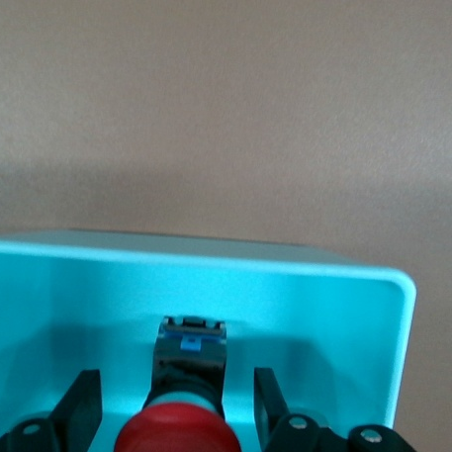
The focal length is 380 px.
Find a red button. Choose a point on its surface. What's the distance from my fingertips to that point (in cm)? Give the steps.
Where the fingertips would meet: at (177, 386), depth ≈ 16.4 cm
Red button: at (175, 437), depth ≈ 10.8 cm
Forward = object depth - fingertip depth = 10.8 - 16.4 = -5.6 cm
Right of the fingertips ≈ 0.3 cm
Down from the fingertips ≈ -0.6 cm
Straight-line distance = √(forward² + right² + down²) = √((-5.6)² + 0.3² + (-0.6)²) = 5.6 cm
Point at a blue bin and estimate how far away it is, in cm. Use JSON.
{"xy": [26, 311], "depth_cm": 17.0}
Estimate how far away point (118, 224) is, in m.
0.181
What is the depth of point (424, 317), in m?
0.184
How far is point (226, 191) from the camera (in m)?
0.176
